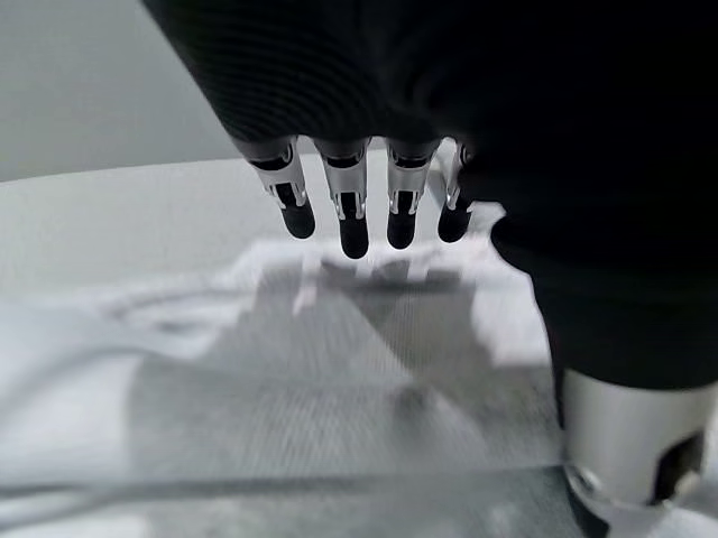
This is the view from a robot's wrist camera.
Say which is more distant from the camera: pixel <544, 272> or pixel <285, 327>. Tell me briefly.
That would be pixel <285, 327>.
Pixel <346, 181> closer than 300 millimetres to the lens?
Yes
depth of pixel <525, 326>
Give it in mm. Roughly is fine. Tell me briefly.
The camera is 159 millimetres from pixel <525, 326>.
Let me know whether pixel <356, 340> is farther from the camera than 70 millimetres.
Yes
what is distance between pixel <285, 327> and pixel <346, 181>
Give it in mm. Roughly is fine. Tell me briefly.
76 millimetres or so.
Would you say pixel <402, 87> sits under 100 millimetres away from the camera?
Yes
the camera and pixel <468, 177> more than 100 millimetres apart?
No
